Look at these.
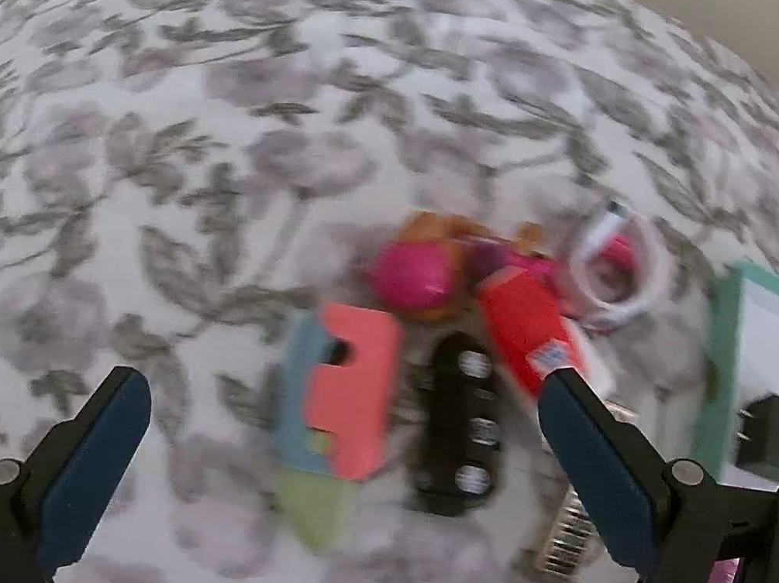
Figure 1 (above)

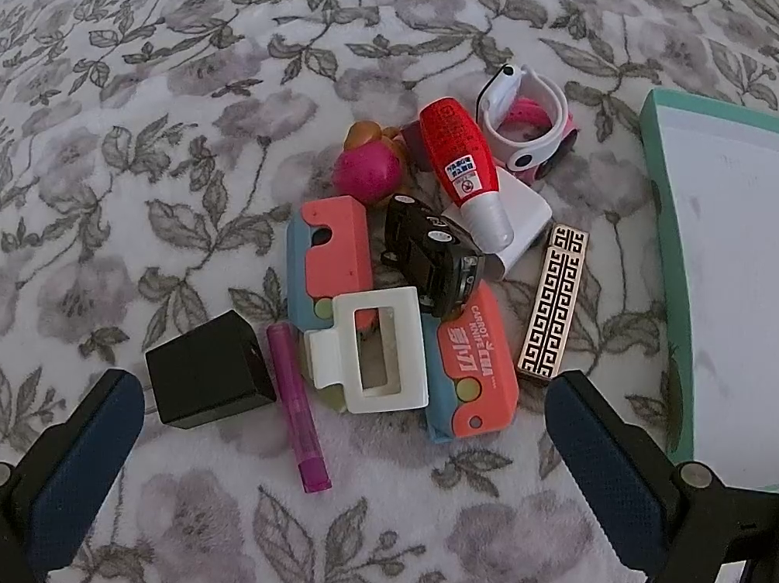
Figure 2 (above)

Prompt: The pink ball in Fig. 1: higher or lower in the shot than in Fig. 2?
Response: lower

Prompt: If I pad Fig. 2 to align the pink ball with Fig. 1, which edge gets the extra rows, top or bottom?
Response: top

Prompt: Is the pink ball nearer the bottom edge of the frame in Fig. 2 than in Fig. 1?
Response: no

